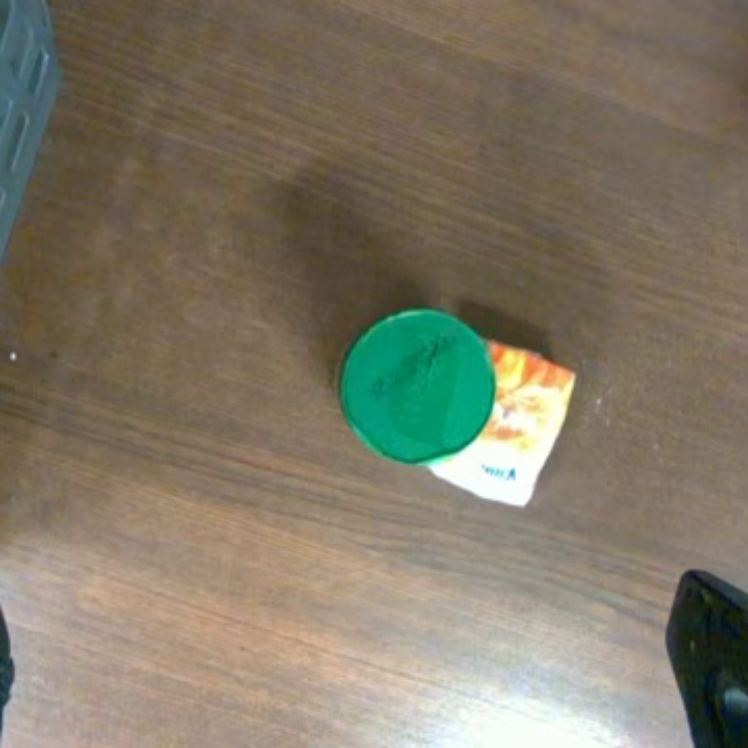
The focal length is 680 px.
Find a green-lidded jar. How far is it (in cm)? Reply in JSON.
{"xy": [416, 372], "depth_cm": 28.6}
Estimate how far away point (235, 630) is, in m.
0.366
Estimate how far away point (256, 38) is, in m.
0.363
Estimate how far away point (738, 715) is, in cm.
8.1
